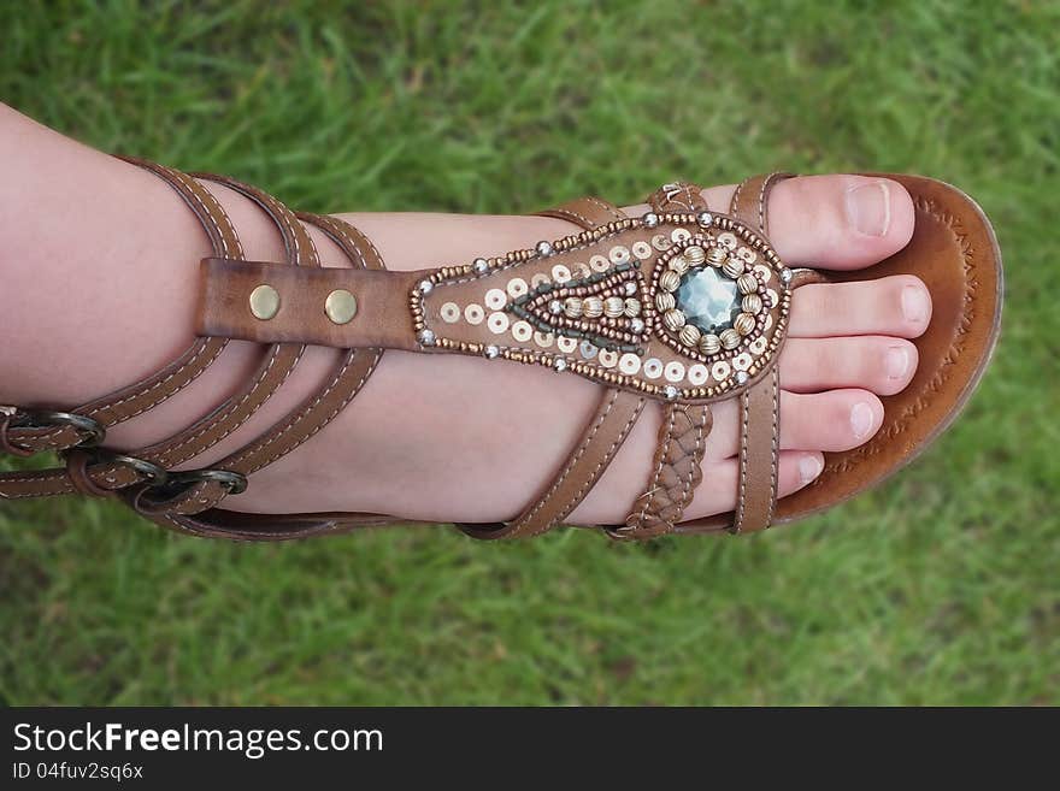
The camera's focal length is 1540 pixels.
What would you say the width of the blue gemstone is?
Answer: 1.7 cm
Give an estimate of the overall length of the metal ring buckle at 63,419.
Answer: 2.4 cm
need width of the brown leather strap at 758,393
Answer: 1.1 cm
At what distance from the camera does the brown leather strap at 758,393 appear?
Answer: 44.0 cm
